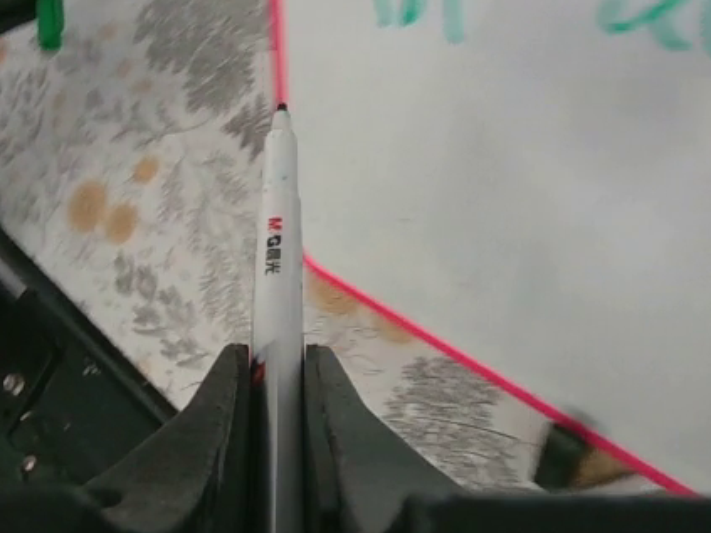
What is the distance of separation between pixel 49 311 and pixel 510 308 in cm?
32.5

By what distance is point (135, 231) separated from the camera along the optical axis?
45.9 cm

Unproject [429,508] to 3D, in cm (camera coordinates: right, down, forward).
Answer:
(0.4, 1.3, 3.8)

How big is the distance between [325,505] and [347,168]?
24.5 cm

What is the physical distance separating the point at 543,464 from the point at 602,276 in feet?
0.270

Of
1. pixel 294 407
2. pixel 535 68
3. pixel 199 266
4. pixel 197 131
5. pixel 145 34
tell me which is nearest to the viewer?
pixel 294 407

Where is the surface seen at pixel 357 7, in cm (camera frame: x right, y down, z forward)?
(0.0, -9.5, 27.0)

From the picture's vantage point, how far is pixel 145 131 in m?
0.480

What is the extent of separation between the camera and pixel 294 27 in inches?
11.72

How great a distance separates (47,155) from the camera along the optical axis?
526 millimetres

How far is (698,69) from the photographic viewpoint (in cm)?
19.8

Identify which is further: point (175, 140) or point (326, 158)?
point (175, 140)

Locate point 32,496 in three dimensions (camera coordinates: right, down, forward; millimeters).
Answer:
(-15, 11, 33)

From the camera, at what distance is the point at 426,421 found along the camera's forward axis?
13.20 inches

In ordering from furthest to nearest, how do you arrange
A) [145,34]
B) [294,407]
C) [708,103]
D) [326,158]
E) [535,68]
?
1. [145,34]
2. [326,158]
3. [535,68]
4. [708,103]
5. [294,407]

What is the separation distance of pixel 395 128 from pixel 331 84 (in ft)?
0.120

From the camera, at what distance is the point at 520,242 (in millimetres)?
263

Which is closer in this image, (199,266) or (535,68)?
(535,68)

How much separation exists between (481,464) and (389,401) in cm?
5.2

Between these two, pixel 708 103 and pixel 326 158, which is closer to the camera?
pixel 708 103

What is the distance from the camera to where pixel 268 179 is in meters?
0.166

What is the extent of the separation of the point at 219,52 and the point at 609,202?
312 mm

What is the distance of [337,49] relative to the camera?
0.940 feet
